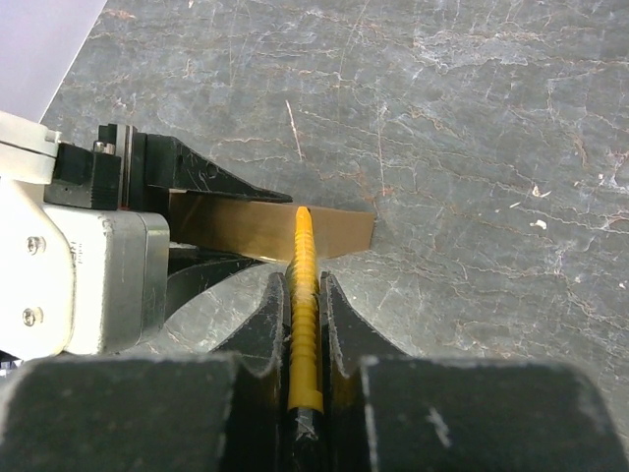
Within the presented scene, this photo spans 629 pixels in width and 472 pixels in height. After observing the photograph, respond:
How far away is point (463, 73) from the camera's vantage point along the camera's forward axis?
1.055 ft

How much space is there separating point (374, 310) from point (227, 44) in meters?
0.33

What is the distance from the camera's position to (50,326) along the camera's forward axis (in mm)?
105

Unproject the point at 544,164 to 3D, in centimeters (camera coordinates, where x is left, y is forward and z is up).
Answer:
(-17.6, 28.9, 5.5)

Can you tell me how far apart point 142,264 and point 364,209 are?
249 mm

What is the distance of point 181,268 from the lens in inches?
7.41

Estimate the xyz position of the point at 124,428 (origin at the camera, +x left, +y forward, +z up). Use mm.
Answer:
(18, 36, -18)

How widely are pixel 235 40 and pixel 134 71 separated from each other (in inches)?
6.00

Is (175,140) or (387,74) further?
(387,74)

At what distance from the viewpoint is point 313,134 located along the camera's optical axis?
370 millimetres

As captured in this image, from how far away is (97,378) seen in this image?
3.8cm

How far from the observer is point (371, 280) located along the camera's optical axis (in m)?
0.33

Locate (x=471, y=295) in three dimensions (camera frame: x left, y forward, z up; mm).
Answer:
(-123, 297, -46)

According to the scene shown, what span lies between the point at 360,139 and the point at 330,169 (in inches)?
1.51

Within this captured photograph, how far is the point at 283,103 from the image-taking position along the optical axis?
38.8 cm

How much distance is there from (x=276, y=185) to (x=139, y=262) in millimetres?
272

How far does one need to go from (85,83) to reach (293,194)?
14.38 inches

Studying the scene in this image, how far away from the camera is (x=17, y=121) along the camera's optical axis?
0.296 ft

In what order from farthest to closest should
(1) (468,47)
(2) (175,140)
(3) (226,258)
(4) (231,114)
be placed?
(4) (231,114), (1) (468,47), (3) (226,258), (2) (175,140)

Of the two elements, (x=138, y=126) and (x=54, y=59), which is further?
(x=54, y=59)

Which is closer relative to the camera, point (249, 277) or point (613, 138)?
point (613, 138)

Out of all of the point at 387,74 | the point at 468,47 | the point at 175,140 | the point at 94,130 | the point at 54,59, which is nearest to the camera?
the point at 175,140

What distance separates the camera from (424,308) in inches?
12.19
